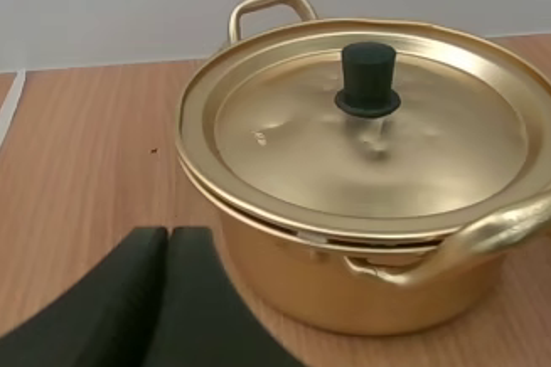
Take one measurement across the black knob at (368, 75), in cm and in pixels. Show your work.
True size ≈ 3.1 cm
Edge pixels: (368, 42), (368, 117)
Apparent size = 117 − 42 = 75 px
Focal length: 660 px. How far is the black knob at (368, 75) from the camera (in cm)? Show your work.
Distance = focal length × true size / apparent size = 660 × 3.1 / 75 = 27.3 cm
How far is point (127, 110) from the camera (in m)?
0.439
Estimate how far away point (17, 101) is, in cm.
45.5
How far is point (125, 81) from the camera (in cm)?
47.1
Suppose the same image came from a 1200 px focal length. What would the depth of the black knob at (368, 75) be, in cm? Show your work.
Distance = focal length × true size / apparent size = 1200 × 3.1 / 75 = 49.6 cm
